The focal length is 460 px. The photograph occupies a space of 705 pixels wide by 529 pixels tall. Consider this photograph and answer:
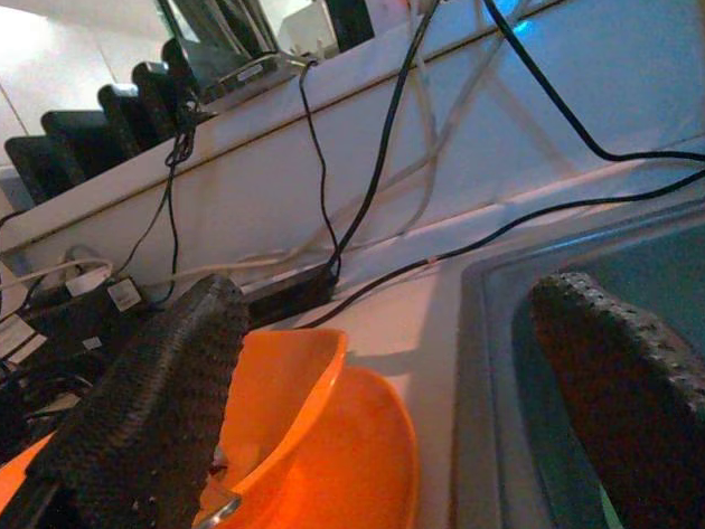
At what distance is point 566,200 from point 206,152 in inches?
15.51

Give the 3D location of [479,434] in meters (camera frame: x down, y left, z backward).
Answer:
(0.084, -0.062, -0.221)

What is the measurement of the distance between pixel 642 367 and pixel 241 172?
1.639ft

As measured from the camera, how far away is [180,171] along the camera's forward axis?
0.542m

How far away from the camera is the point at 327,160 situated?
1.590ft

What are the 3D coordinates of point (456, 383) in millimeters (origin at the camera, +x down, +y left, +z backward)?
(72, -63, -272)

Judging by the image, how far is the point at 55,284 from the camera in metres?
0.614

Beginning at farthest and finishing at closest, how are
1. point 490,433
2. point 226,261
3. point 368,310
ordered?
1. point 226,261
2. point 368,310
3. point 490,433

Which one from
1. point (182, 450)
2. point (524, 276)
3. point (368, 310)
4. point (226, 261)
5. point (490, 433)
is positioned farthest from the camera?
point (226, 261)

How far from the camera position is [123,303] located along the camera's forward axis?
56.9 cm

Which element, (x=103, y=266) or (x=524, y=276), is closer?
(x=524, y=276)

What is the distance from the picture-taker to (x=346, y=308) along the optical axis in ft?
1.539

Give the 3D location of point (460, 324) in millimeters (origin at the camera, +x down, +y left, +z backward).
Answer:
(46, -82, -341)

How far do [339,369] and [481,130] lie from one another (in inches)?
12.90

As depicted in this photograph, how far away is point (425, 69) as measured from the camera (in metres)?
0.425

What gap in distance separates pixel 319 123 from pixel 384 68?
0.285ft

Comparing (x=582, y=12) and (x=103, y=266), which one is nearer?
(x=582, y=12)

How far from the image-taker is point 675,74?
391 mm

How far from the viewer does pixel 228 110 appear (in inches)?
19.13

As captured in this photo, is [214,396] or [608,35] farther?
[608,35]

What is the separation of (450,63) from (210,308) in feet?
1.335

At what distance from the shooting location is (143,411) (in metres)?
0.061

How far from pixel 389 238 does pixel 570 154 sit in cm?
20.3
